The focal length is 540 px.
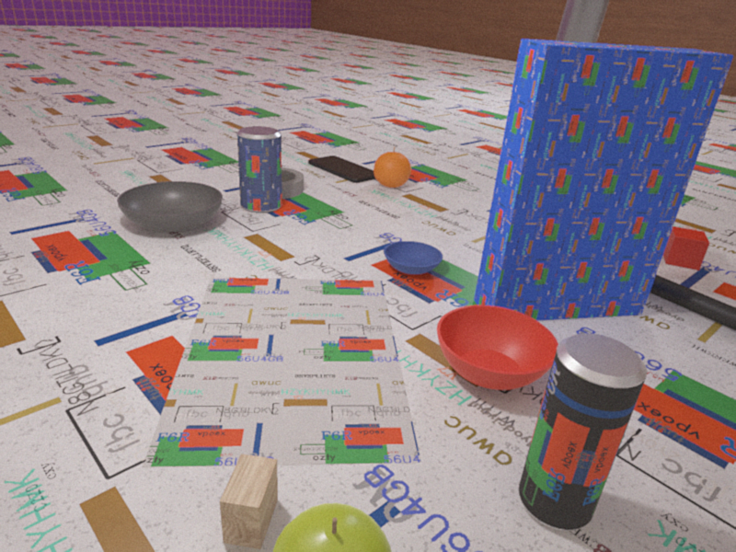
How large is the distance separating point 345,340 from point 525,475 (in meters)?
0.23

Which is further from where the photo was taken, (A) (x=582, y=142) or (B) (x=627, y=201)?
(B) (x=627, y=201)

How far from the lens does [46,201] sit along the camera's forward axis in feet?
2.75

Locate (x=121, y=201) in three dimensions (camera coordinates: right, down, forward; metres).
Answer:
(-0.348, -0.105, 0.770)

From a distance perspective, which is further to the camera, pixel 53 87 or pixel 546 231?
pixel 53 87

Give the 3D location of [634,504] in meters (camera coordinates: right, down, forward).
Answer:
(0.197, 0.169, 0.403)

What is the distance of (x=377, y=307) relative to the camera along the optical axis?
24.67 inches

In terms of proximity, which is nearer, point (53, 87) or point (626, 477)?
point (626, 477)

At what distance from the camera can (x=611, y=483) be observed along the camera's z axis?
419 mm

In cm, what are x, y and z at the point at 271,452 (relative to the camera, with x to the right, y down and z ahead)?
(-7.5, 13.7, 42.4)

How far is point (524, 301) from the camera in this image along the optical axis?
607 mm

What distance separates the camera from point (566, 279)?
0.60 meters

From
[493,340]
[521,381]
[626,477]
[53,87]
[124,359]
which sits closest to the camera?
[626,477]

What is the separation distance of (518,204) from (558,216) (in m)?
0.05

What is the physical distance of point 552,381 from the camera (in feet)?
1.14

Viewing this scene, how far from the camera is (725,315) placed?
2.063 ft

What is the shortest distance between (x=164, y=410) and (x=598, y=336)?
34.5cm

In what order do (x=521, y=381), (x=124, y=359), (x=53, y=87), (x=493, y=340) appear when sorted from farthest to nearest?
(x=53, y=87) > (x=493, y=340) > (x=124, y=359) > (x=521, y=381)

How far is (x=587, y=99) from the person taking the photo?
50.8 cm

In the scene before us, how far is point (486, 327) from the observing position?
0.57m

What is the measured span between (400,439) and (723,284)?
21.92 inches

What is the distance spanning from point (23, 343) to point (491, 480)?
17.68 inches

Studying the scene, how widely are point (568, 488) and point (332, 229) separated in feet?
1.77
